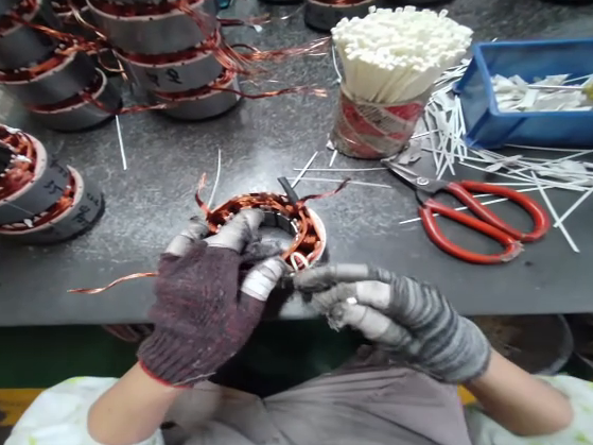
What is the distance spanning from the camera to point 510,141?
1.339ft

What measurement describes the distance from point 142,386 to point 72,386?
13.0 cm

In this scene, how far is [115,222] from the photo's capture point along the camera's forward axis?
369 millimetres

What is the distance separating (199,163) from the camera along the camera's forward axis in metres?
0.41

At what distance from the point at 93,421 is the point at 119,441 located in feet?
0.09

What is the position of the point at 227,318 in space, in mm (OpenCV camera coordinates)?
(-46, 84, 217)

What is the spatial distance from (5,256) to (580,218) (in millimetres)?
619

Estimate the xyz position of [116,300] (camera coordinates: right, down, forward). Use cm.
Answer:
(-18.7, 10.6, 32.5)

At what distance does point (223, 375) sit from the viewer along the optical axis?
106.0cm

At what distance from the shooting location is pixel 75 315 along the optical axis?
1.051ft

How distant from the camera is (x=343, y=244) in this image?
35.6 cm

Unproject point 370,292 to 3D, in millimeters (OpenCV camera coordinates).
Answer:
(48, 61, 228)

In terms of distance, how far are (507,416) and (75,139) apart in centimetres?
59.7

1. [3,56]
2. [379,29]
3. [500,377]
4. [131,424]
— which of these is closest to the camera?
[131,424]

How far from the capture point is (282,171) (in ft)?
1.33

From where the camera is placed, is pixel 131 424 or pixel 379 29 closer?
pixel 131 424

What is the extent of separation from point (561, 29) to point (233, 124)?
483 millimetres

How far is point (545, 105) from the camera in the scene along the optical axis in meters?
0.41

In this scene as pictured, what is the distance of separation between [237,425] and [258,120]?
1.549ft

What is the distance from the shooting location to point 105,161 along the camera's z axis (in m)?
0.42

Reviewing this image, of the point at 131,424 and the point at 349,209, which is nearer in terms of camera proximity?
the point at 131,424

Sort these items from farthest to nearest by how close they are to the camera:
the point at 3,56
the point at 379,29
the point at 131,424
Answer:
the point at 3,56 → the point at 379,29 → the point at 131,424

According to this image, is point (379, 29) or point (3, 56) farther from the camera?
point (3, 56)
